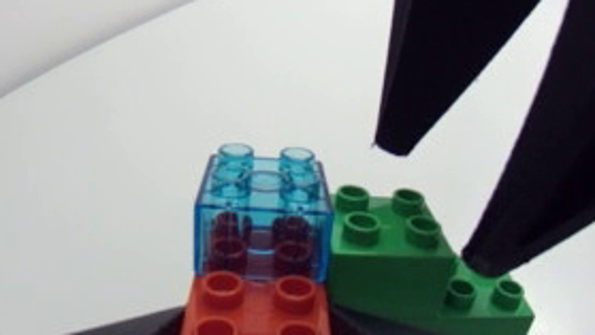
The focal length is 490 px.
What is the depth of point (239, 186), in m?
0.116
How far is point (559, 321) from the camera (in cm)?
23.6
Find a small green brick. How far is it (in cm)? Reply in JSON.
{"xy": [391, 267], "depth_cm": 11.0}
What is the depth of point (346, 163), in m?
0.370
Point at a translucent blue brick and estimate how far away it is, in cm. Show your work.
Position in the image: (263, 203)
Endpoints: (194, 207), (331, 217)
Apparent span = √((331 - 194)² + (217 - 207)²) = 137 px
Actual span ≈ 3.1 cm
Depth = focal length · actual span / apparent span = 490 · 3.1 / 137 = 11.1 cm
